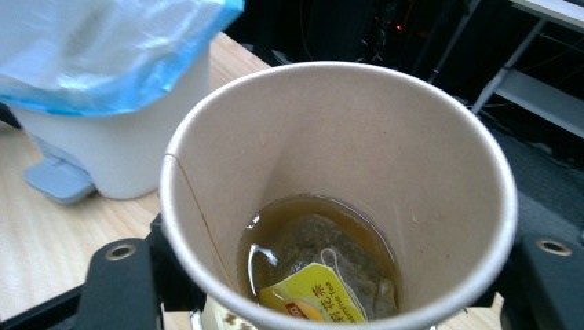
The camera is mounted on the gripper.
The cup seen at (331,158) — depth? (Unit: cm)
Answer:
approximately 13.2 centimeters
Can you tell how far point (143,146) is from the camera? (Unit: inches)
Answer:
approximately 12.1 inches
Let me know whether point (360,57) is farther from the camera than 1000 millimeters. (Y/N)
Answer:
Y
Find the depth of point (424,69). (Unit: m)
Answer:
approximately 2.109 meters
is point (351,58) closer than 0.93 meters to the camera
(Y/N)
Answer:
N
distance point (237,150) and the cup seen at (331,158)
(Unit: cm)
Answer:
approximately 4.7 centimeters
